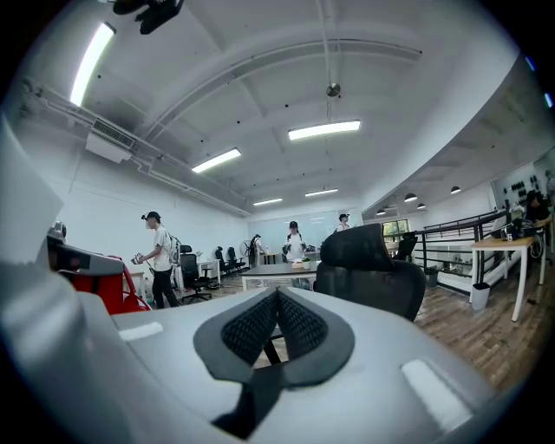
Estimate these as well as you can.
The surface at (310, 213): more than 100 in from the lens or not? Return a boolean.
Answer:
true
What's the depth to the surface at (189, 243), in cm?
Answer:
That's 351.5 cm.
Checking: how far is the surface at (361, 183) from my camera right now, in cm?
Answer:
Around 523.1 cm.
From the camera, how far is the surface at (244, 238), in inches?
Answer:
Around 259.3 in.
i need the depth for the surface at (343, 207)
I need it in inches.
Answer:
Close to 213.4 in.
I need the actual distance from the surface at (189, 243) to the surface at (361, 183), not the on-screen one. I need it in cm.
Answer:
Approximately 709.6 cm.
